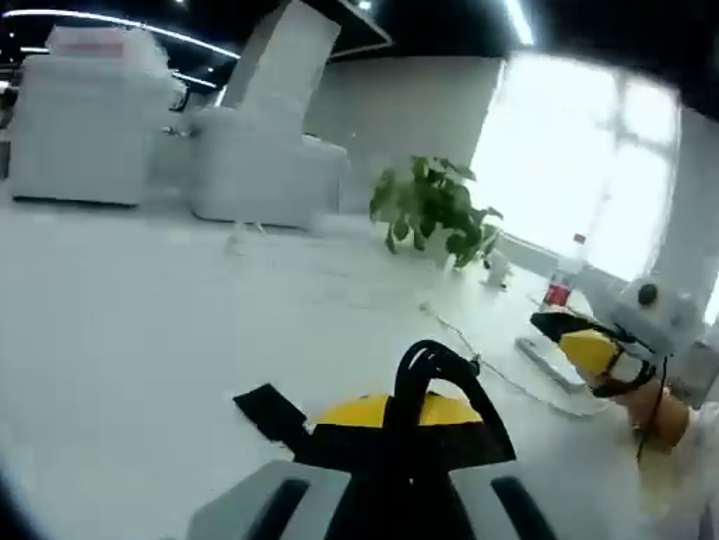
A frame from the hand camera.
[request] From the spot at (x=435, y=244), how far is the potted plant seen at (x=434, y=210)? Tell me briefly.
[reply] They're about 119 millimetres apart.
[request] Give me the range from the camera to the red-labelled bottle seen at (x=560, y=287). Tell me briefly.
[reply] Its depth is about 585 millimetres.
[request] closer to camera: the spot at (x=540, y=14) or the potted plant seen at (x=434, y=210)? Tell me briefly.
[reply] It's the potted plant seen at (x=434, y=210).
